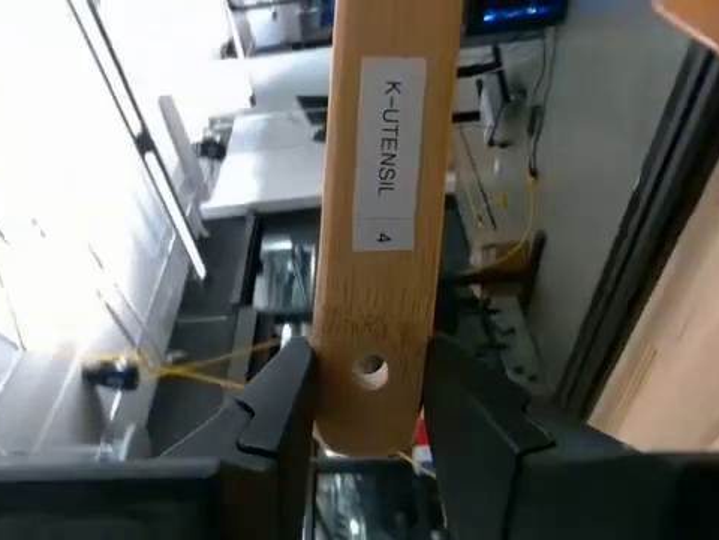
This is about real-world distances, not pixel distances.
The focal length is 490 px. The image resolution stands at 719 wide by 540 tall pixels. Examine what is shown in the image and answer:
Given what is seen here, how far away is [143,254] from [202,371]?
3.205 feet

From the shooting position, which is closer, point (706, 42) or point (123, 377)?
point (706, 42)

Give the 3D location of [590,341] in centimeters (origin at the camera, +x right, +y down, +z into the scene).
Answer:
(20.7, 6.4, 45.1)

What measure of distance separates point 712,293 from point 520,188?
10.083ft

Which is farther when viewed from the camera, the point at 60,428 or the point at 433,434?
the point at 60,428

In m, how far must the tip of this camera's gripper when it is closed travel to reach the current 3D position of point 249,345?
3.539

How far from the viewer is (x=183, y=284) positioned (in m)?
3.972

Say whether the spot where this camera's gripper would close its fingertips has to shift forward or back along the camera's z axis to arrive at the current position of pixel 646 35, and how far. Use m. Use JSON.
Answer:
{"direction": "forward", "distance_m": 1.683}

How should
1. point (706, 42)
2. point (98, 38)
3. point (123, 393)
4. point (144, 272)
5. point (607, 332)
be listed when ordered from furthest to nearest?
1. point (144, 272)
2. point (123, 393)
3. point (98, 38)
4. point (607, 332)
5. point (706, 42)

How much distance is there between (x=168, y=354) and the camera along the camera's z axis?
3.666m

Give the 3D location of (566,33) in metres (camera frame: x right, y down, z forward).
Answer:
(0.985, -1.126, 2.370)

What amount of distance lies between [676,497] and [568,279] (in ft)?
9.567

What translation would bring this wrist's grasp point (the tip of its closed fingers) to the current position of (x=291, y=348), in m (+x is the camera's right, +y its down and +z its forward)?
(-0.017, -0.003, -0.013)

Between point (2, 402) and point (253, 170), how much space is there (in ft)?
8.508

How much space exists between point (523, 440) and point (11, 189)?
2.995 m

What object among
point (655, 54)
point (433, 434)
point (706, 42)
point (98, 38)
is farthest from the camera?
point (98, 38)

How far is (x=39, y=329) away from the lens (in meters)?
2.530

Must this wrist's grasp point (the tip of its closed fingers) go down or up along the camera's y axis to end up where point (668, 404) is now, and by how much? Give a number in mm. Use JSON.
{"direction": "down", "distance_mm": 79}

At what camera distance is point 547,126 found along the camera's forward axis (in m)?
2.706

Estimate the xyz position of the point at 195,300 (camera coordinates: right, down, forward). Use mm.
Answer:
(-1339, 250, 3873)

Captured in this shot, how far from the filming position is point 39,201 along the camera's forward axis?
2562mm

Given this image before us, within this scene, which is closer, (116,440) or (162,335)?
(116,440)

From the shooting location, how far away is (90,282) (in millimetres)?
2939

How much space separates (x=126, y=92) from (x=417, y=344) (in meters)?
3.537

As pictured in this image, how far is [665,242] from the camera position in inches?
12.99

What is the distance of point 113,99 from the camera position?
3.160 metres

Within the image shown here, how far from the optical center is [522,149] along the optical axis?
10.134ft
